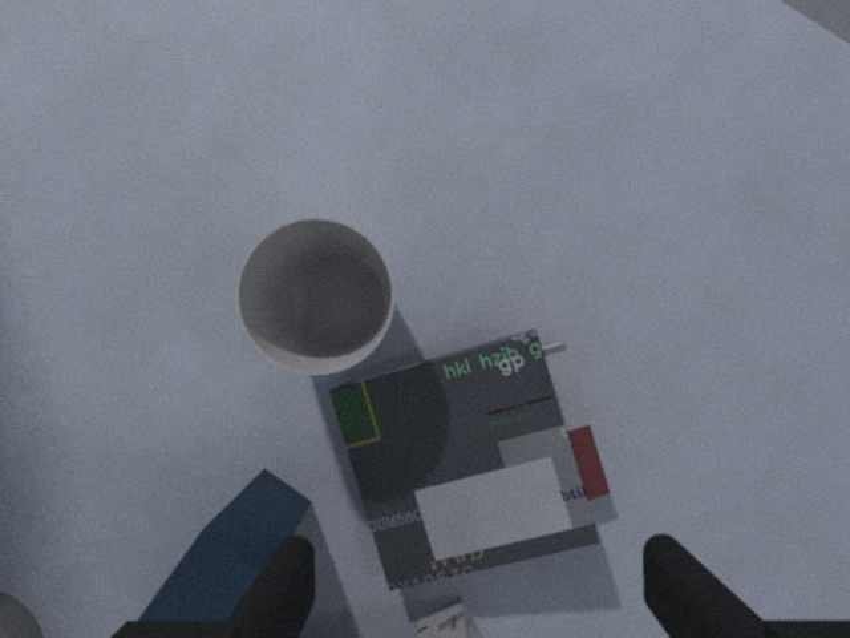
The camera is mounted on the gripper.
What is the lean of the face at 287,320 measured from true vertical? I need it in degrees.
about 7 degrees
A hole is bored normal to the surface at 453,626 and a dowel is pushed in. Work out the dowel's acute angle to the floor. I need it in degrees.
about 0 degrees
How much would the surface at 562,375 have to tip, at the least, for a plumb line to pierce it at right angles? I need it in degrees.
about 0 degrees
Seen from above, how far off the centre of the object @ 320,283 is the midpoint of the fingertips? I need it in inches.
about 3.8 inches
